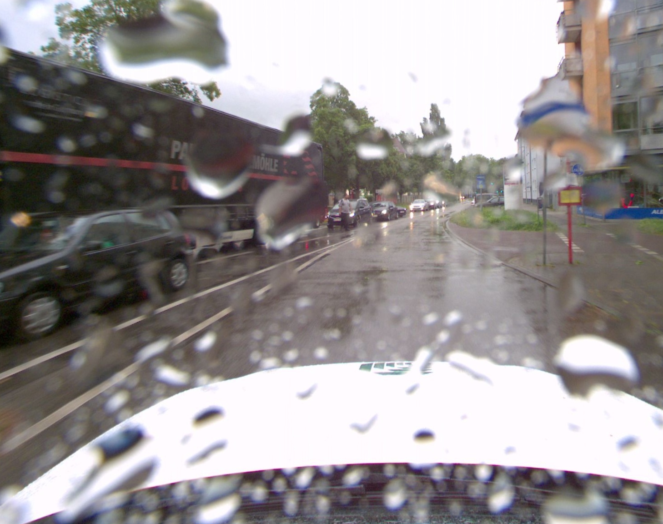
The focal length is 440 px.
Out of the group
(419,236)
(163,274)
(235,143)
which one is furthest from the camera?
(419,236)

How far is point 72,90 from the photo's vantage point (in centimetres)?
833

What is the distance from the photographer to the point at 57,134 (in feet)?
26.9

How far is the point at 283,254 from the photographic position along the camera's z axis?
1155 cm

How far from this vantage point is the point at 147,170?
10.3 metres

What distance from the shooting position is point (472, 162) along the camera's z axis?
9382mm

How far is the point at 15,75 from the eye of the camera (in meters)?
7.60

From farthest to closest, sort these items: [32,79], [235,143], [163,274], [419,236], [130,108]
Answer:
[419,236], [235,143], [130,108], [32,79], [163,274]

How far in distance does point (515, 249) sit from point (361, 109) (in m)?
55.0

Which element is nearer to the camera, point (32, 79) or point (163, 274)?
point (163, 274)

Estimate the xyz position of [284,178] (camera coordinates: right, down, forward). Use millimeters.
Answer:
(-1683, -3084, 16439)

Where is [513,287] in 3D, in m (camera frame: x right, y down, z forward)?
(3.95, 0.56, 9.33)

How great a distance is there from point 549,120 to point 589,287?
3.81 meters

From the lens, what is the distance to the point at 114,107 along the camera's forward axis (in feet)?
30.0

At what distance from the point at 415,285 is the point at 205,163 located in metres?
6.81

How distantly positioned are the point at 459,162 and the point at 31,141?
803 cm

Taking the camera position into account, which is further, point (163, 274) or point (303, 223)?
point (303, 223)

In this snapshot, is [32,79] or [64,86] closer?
[32,79]

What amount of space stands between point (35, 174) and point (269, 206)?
807 centimetres

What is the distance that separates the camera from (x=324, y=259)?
1094cm

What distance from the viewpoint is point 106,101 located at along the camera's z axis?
9115 mm

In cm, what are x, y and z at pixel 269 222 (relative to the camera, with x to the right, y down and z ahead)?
(-207, -140, 1571)

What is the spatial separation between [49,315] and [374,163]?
147ft
